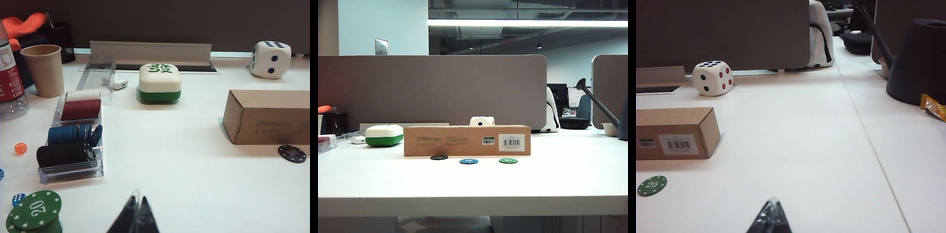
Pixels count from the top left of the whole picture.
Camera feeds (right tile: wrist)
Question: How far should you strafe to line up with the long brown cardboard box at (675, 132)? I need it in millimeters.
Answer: Roughly 184 mm left for the long brown cardboard box at (675, 132).

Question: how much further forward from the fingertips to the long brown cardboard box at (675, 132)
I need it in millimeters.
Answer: Around 220 mm forward.

